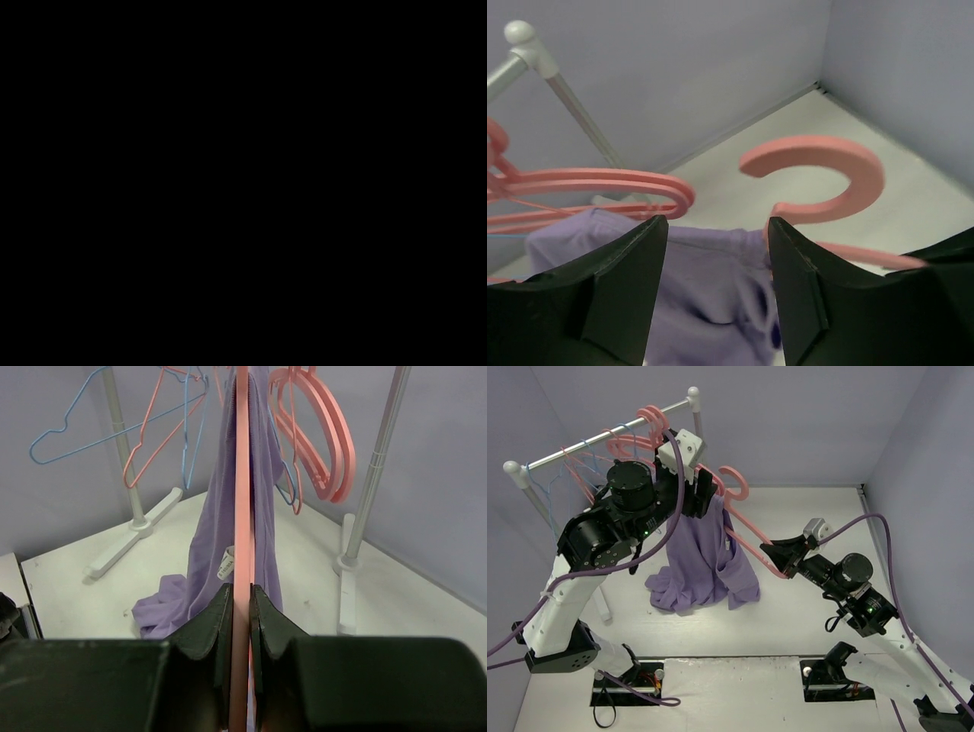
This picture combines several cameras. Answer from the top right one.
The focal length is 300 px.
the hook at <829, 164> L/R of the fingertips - Right.
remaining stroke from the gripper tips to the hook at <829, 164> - 23 mm.
